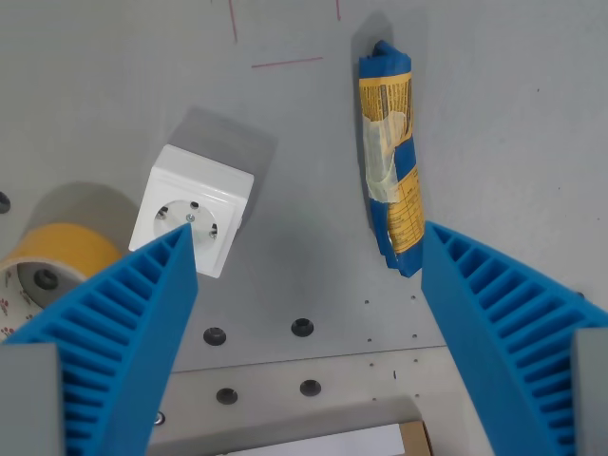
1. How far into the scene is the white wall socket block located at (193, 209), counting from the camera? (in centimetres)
Depth: 37.3 centimetres.
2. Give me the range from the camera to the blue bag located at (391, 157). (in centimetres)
Roughly 36.3 centimetres from the viewpoint.
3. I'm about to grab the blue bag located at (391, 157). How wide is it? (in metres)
0.035 metres, roughly.
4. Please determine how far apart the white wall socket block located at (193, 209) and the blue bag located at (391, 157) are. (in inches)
Approximately 5.2 inches.
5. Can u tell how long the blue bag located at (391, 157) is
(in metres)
It measures roughly 0.155 metres.
